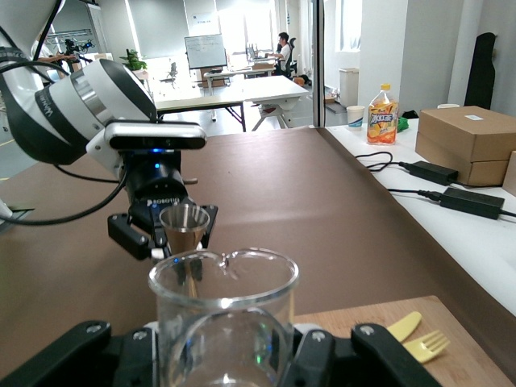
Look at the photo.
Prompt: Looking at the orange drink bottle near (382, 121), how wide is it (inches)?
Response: about 3.7in

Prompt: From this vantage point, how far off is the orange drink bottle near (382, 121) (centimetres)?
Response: about 105.5cm

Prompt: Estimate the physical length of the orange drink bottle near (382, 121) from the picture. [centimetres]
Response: about 19.7cm

